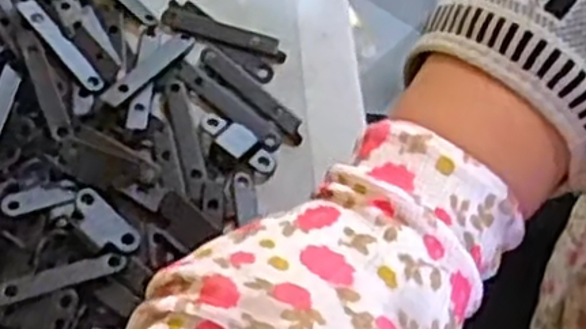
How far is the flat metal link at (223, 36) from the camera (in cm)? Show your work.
Opposite edges: (164, 10), (285, 60)
Physical span ≈ 5.4 cm
Span in the image = √((285 − 164)² + (60 − 10)²) = 131 px
Focal length ≈ 900 px
Distance from the camera = focal length × physical span / span in the image = 900 × 5.4 / 131 = 37.1 cm
